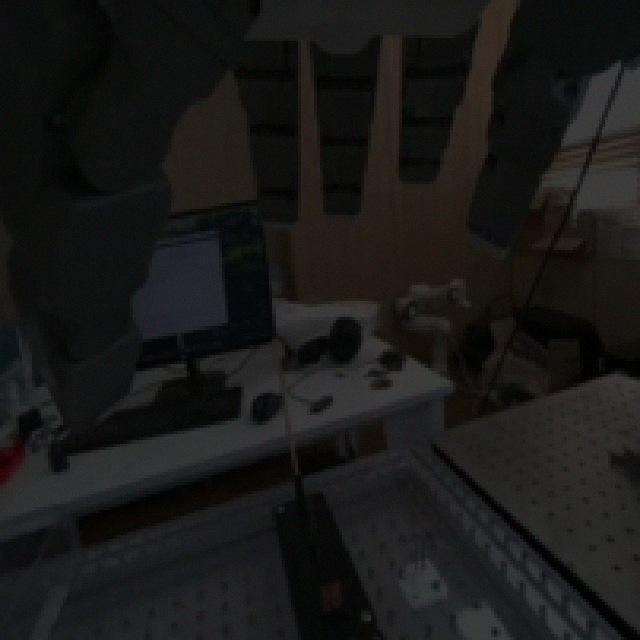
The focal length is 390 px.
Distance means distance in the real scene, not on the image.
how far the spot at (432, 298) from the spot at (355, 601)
2.66 m

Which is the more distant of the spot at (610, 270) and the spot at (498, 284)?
the spot at (498, 284)

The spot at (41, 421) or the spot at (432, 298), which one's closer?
the spot at (41, 421)

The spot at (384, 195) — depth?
2.80 m

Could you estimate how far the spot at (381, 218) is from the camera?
2.81 m

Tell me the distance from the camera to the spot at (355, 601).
0.36 m

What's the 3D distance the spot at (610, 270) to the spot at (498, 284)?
0.83 m

